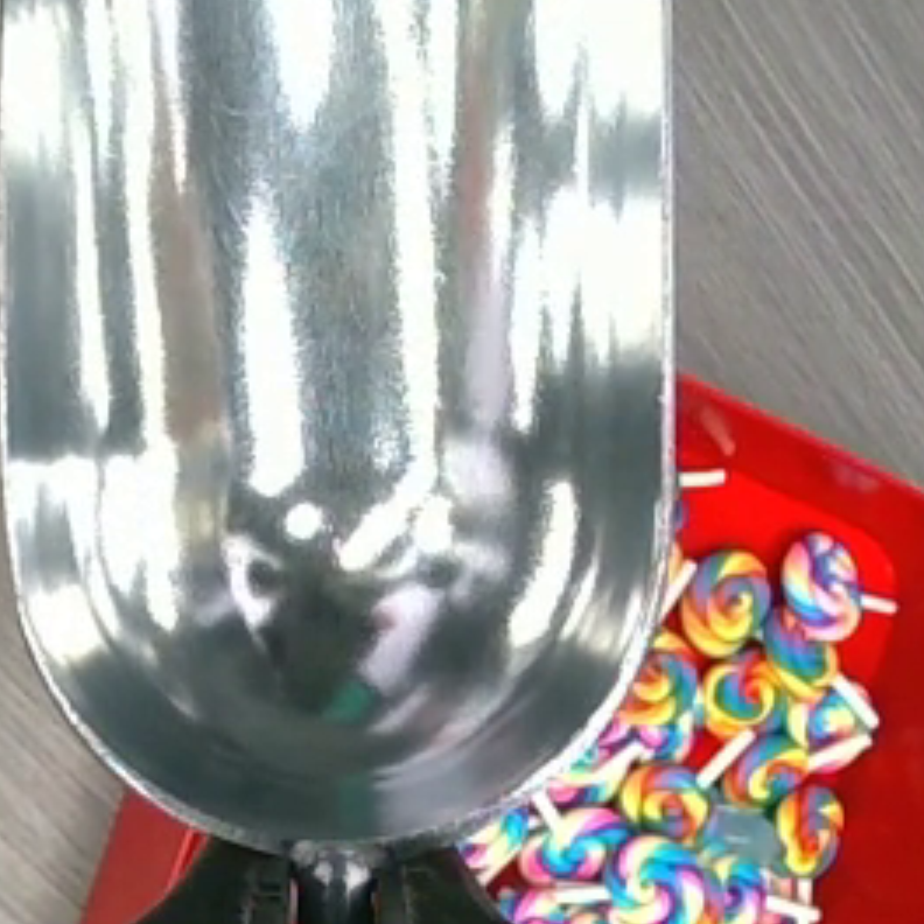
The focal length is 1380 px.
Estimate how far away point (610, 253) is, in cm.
12.4
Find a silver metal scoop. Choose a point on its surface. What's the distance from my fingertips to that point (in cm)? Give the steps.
Where the fingertips would meet: at (340, 833), depth ≈ 14.9 cm
Silver metal scoop: at (334, 194), depth ≈ 12.8 cm
Forward = object depth − fingertip depth = 12.8 − 14.9 = -2.1 cm
Right of the fingertips ≈ 0.0 cm
Down from the fingertips ≈ -6.2 cm
Total distance = √(forward² + right² + down²) = √((-2.1)² + 0.0² + (-6.2)²) = 6.5 cm
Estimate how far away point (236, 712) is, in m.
0.124
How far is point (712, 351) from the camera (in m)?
0.340
